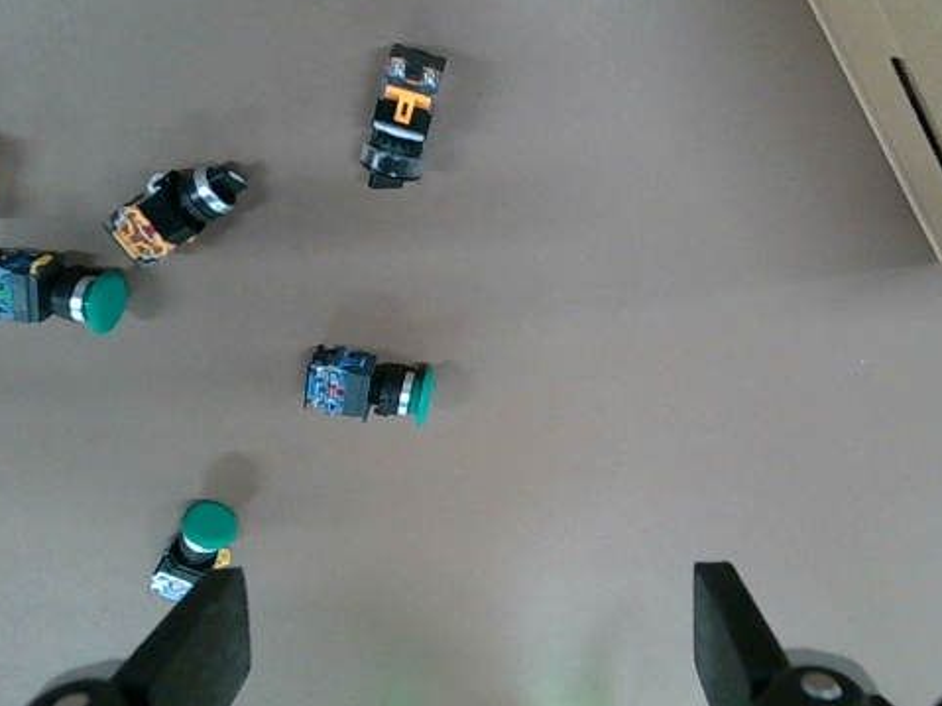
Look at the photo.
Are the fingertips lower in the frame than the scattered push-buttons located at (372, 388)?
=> Yes.
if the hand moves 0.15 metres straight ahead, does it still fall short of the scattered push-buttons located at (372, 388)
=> Yes.
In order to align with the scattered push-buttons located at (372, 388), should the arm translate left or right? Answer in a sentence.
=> Pretty sure it's left.
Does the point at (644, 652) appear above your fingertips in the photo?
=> No.
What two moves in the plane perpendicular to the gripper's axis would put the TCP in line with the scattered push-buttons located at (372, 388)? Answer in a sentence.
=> You'd move 0.081 metres left and 0.033 metres down.
